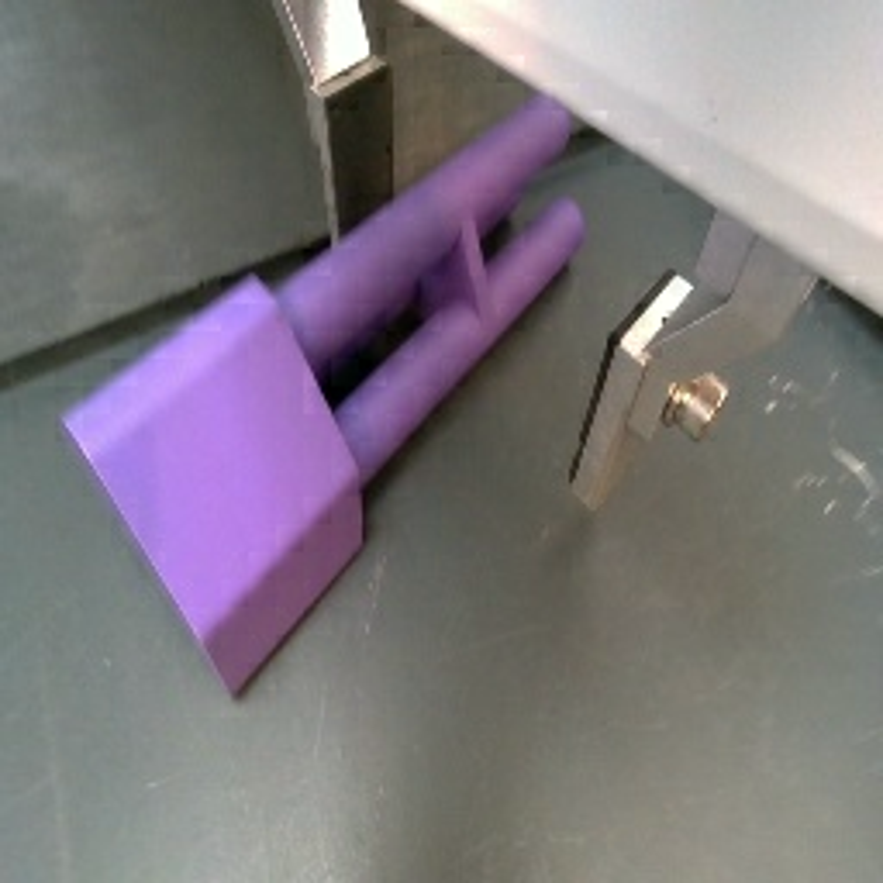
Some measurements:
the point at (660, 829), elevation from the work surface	0.000 m
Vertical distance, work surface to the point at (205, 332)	0.049 m
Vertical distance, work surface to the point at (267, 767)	0.000 m
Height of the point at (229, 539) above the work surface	0.033 m
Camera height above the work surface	0.125 m
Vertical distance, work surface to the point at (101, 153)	0.034 m
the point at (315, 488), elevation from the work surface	0.029 m
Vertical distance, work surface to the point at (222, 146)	0.029 m
